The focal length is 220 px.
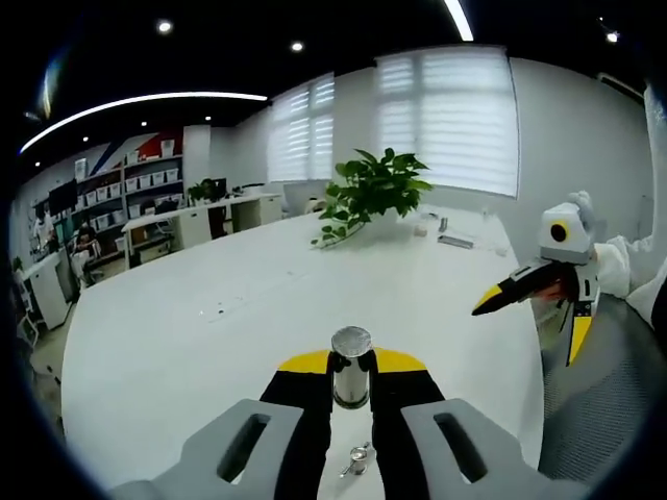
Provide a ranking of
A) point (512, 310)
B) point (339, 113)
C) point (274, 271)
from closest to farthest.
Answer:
point (512, 310) → point (274, 271) → point (339, 113)

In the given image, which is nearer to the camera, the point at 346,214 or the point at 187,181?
the point at 346,214

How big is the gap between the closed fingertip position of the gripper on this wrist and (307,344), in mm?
239

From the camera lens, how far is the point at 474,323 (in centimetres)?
35.6

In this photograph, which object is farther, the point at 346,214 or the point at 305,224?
the point at 305,224

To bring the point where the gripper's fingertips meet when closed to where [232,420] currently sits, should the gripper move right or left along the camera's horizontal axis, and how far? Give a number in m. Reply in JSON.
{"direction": "left", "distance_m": 0.039}

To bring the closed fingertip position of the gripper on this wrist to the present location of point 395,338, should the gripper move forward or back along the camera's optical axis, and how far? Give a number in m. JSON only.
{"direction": "forward", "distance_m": 0.225}

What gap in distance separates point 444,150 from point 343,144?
1361mm

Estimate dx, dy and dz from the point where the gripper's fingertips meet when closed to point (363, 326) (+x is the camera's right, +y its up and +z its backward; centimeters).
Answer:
(2.4, -6.8, -25.5)

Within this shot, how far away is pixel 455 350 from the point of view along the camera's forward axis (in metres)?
0.30

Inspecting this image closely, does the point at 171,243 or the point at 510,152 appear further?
the point at 171,243

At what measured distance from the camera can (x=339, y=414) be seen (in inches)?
8.27

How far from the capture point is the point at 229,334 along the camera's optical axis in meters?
0.33

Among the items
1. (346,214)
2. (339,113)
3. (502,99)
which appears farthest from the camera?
(339,113)

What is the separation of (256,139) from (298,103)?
53.19 inches

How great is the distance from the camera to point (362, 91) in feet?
7.68

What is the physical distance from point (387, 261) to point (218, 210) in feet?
11.07

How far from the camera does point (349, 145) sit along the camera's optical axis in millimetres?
2692

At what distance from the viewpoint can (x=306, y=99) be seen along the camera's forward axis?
2912mm

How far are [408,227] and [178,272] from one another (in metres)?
1.00

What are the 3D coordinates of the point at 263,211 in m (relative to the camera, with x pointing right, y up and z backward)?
(-1.214, 0.609, -2.983)

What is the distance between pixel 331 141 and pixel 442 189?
1694mm

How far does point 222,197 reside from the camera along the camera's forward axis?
3101 mm

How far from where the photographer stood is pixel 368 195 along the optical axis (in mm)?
782

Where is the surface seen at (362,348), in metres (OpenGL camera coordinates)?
(0.007, -0.045, -0.098)

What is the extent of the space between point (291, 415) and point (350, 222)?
73.9 centimetres

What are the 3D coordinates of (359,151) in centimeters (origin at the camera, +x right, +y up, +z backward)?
(4.6, 40.4, -80.2)
